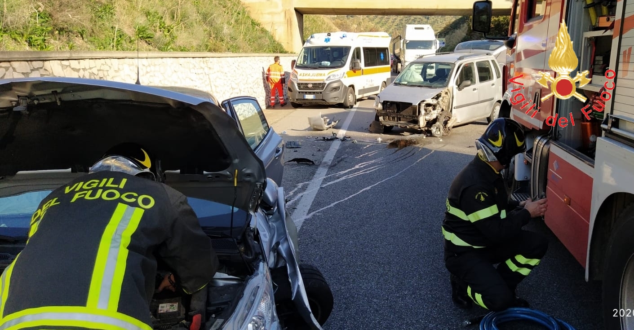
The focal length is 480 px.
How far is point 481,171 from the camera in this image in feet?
11.7

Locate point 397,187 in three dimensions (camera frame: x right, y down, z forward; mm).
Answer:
(1195, 341, 7176)

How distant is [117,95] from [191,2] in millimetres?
19824

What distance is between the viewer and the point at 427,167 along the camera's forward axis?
27.7 ft

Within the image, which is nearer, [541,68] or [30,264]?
[30,264]

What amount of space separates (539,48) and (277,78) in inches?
572

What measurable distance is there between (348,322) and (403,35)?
1210 inches

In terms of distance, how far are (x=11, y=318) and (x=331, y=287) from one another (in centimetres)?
288

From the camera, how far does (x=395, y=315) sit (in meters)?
3.65

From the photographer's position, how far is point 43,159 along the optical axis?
3143 millimetres

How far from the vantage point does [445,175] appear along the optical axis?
7.81 m

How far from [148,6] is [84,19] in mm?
5215

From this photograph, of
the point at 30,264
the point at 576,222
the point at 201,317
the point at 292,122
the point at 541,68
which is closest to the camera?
the point at 30,264

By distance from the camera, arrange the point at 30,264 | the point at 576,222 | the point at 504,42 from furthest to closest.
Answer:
the point at 504,42
the point at 576,222
the point at 30,264

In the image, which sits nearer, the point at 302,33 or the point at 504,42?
the point at 504,42

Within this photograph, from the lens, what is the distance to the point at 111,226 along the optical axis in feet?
5.36

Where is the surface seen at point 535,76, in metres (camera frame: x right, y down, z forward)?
(2.23, -0.91, 4.92)

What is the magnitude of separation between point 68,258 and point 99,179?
0.34 m

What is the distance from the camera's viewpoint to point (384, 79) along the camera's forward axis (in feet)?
68.6

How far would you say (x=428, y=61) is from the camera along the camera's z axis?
40.7 ft

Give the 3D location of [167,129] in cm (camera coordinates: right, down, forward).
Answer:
(-91, -22, 295)

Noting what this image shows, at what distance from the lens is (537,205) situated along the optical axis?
12.0 ft
